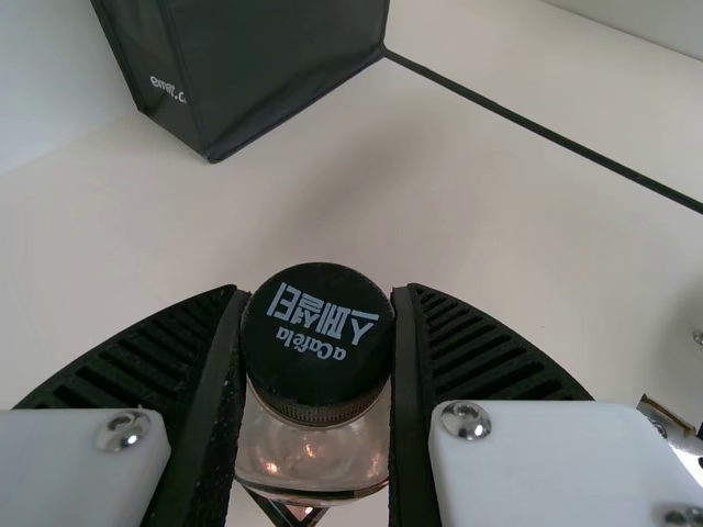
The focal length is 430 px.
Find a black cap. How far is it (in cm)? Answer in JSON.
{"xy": [319, 318], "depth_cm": 10.8}
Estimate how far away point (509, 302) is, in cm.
35.8
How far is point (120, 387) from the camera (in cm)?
8.2
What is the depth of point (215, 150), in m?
0.435
